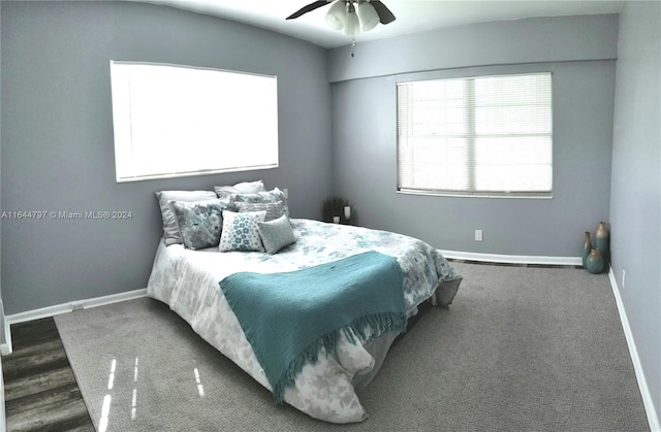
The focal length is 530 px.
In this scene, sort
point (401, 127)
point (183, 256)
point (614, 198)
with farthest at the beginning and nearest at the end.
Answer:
point (401, 127), point (614, 198), point (183, 256)

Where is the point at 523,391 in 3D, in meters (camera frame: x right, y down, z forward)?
(1.01, 0.92, 2.78)

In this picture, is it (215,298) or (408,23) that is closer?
(215,298)

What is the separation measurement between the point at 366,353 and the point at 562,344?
1.45 metres

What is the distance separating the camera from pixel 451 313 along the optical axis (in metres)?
3.95

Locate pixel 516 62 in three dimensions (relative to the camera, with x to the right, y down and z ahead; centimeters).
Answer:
(180, -148, 511)

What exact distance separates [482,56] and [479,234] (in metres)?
1.80

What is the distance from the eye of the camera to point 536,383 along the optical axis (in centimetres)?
287

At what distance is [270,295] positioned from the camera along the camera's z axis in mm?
2889

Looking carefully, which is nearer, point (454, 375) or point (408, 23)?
point (454, 375)

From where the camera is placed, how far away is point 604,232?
4.91 m

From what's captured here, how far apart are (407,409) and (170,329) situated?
73.4 inches

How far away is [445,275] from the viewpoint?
394cm

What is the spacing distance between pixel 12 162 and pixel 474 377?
3376 mm

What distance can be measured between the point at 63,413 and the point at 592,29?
16.7ft

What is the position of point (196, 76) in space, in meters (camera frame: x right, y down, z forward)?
(-1.21, -1.27, 4.82)

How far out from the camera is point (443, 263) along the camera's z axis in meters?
3.97

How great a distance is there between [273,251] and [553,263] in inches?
116

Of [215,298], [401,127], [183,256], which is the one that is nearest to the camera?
[215,298]

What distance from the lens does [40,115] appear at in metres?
3.83

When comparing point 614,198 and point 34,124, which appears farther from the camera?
point 614,198

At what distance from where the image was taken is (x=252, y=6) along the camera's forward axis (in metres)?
4.49

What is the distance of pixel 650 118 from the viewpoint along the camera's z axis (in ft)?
9.38
